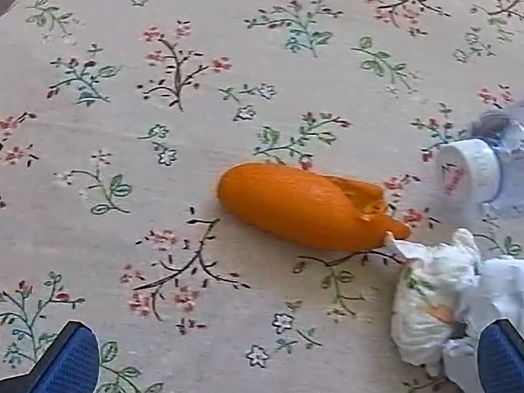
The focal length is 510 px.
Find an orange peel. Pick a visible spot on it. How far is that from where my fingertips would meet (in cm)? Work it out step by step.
Where the fingertips would meet: pixel (289, 324), depth ≈ 13.1 cm
Orange peel: pixel (304, 203), depth ≈ 21.5 cm
Ahead = object depth - fingertip depth = 21.5 - 13.1 = 8.4 cm
Right of the fingertips ≈ 0.6 cm
Down from the fingertips ≈ -3.0 cm
Total distance = √(ahead² + right² + down²) = √(8.4² + 0.6² + (-3.0)²) = 8.9 cm
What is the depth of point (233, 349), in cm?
20.4
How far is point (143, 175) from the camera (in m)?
0.232
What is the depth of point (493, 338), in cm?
10.0
